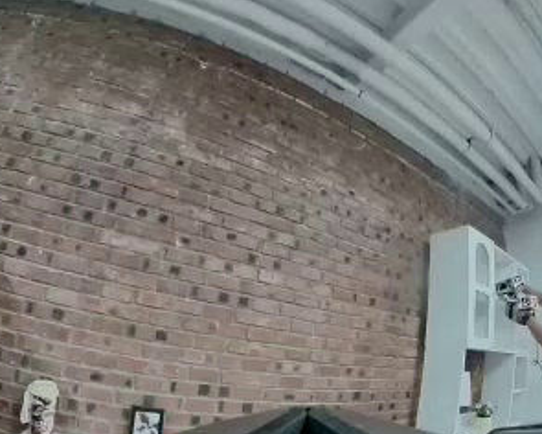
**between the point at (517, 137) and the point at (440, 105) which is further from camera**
point at (517, 137)

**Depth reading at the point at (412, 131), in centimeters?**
155.3

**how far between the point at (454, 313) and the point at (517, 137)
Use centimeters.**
160.9

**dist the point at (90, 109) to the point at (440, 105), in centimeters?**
172.3

